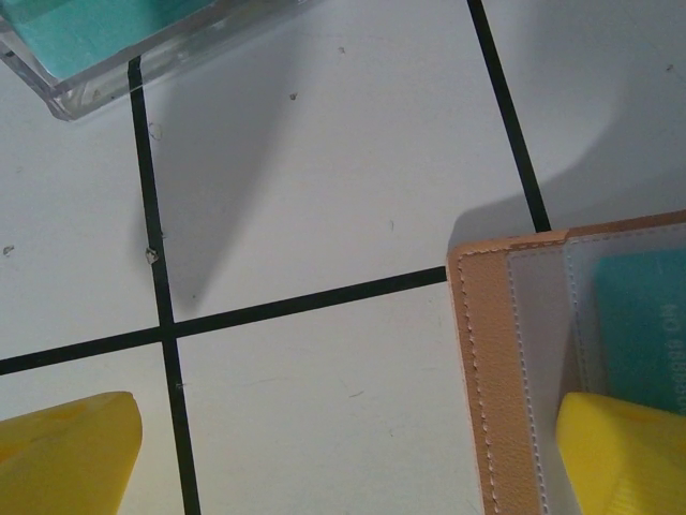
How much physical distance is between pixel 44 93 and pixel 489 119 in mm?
120

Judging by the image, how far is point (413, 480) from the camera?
100mm

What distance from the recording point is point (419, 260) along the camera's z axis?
10.8 centimetres

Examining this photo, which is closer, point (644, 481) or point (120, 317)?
point (644, 481)

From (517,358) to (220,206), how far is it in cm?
8.5

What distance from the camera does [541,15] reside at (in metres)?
0.116

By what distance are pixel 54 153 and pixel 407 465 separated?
127 millimetres

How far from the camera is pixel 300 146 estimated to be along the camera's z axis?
0.115 metres

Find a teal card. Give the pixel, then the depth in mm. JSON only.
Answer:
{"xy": [649, 321], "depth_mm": 97}

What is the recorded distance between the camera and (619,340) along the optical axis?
99 mm

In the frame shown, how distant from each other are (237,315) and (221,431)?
29mm

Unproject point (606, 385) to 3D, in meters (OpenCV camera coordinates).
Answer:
(0.063, 0.030, 0.099)

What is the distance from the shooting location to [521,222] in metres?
0.108

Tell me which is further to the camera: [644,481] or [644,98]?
[644,98]

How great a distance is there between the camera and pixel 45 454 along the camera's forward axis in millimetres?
67

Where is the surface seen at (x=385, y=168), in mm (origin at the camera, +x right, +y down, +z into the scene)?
(12, -24, 112)

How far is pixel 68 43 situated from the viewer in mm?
107
